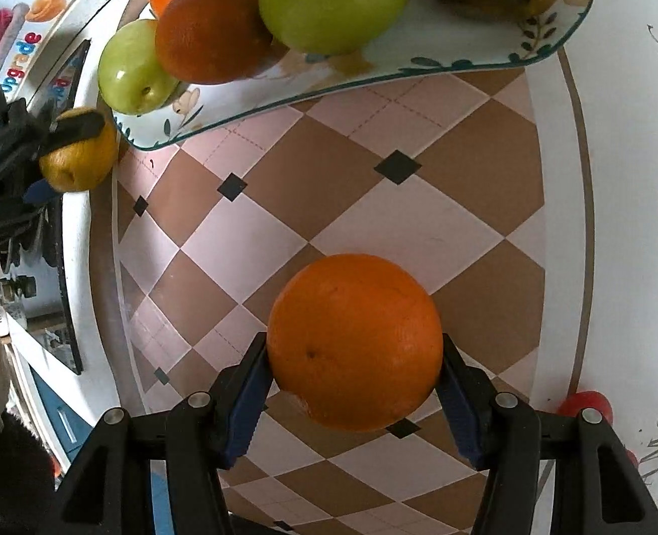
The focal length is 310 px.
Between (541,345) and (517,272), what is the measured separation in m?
0.035

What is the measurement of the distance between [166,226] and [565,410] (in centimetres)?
23.2

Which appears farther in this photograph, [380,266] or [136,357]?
[136,357]

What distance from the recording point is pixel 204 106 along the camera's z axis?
137mm

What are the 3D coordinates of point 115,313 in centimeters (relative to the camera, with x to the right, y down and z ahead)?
(-17.4, 3.8, 20.6)

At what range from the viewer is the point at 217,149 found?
151 millimetres

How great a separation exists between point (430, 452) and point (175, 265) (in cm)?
17.6

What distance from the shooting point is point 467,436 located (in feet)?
0.218

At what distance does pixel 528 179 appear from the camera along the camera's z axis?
102mm

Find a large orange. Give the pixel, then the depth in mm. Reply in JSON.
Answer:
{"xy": [353, 342], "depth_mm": 84}

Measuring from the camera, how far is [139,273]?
0.611ft

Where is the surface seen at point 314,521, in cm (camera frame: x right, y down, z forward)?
(-1.5, 17.9, 16.5)

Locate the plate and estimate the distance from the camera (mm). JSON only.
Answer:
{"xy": [545, 43], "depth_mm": 68}

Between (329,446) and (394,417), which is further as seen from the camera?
(329,446)

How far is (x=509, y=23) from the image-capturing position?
0.265 ft

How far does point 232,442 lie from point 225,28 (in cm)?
14.0

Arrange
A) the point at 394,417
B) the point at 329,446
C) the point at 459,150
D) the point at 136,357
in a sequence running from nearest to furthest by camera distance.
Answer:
the point at 394,417
the point at 459,150
the point at 329,446
the point at 136,357

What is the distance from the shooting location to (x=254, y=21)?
0.093 metres

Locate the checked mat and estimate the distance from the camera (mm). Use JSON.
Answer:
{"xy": [353, 198], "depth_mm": 129}

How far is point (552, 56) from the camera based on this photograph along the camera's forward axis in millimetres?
87
